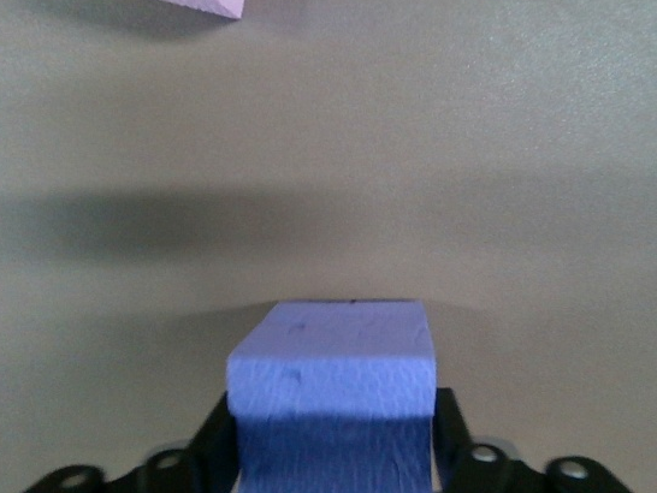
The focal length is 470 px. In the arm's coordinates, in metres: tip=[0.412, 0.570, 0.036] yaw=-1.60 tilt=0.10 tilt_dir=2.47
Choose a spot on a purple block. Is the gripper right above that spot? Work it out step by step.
Purple block: at (333, 402)
Where the gripper would land: (340, 405)
Error right in the picture ≈ 0.002 m
Error up in the picture ≈ 0.022 m
Picture right, in the arm's axes = (cos(yaw), sin(yaw)) = (cos(-1.60), sin(-1.60)) = (-0.029, -1.000)
Picture up, in the arm's axes = (-sin(yaw), cos(yaw)) = (1.000, -0.029)
Move = error right × picture right + error up × picture up = 0.002 × (-0.029, -1.000) + 0.022 × (1.000, -0.029) = (0.022, -0.003) m
Target = tip + move = (0.412, 0.570) + (0.022, -0.003) = (0.434, 0.567) m
Length of the move = √(0.022² + (-0.003)²) = 0.022 m
Lined up (within 0.02 m)? 0.022 ≥ 0.02, so no
